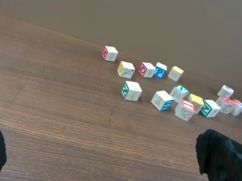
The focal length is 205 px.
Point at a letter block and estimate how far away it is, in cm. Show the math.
Pixel: (162, 100)
Edges: (154, 94), (170, 107)
Size in pixels = √((170 − 154)² + (107 − 94)²) = 21 px
Physical size ≈ 4.6 cm
Distance from the camera = focal length × physical size / size in pixels = 205 × 4.6 / 21 = 44.9 cm
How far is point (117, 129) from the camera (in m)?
0.350
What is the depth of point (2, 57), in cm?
41.5
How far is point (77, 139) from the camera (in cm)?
30.5
